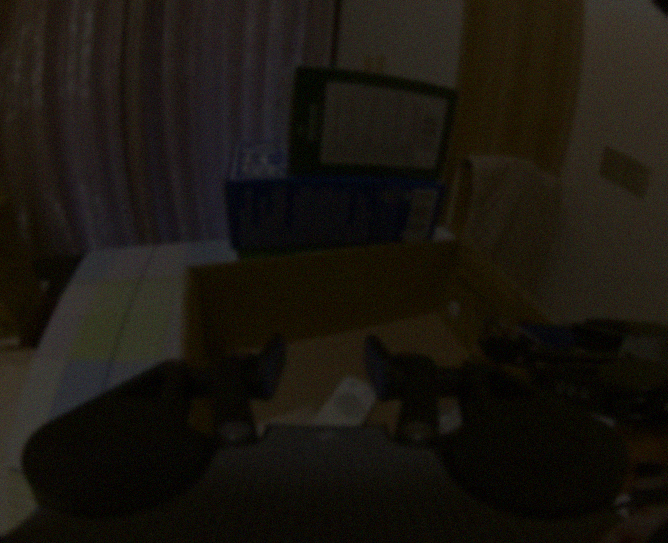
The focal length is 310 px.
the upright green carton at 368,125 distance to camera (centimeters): 32
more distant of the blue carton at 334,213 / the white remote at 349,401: blue carton
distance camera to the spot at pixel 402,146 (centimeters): 34
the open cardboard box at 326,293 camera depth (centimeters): 35
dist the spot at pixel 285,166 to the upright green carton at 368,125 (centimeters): 11
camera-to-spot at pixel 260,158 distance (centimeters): 40
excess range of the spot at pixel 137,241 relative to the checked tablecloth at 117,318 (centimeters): 90
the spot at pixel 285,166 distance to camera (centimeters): 36
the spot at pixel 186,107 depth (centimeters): 106
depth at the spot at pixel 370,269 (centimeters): 35
